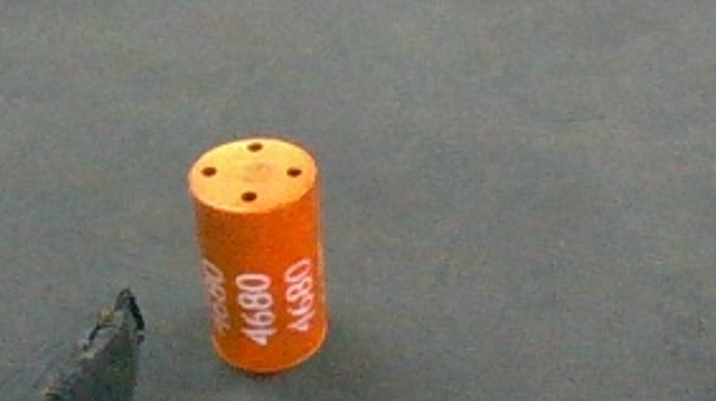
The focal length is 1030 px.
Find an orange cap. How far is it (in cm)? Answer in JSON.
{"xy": [260, 252], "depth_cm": 36.3}
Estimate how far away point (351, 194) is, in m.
0.50
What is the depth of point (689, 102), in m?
0.58
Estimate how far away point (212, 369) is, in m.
0.40
